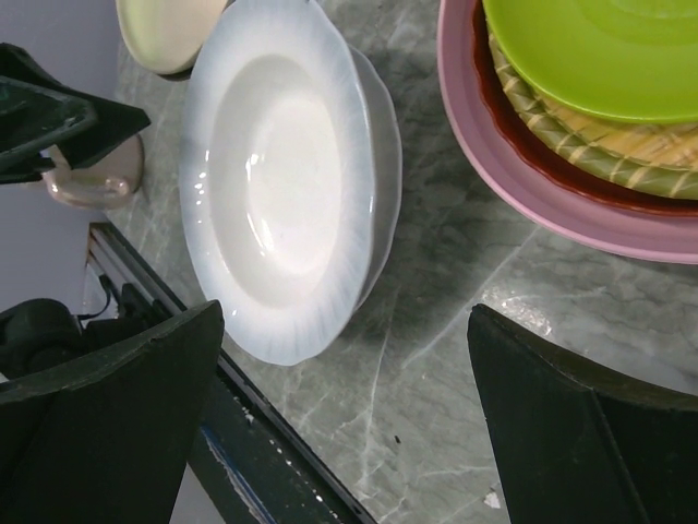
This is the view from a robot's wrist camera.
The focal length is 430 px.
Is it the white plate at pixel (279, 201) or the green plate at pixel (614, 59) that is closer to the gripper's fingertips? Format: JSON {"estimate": "green plate"}
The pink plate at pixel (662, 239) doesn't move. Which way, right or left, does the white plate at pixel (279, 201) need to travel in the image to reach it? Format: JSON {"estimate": "right"}
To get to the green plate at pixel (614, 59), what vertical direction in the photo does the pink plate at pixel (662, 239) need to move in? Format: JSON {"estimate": "up"}
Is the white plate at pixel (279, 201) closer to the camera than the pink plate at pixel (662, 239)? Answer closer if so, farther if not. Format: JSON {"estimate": "farther"}
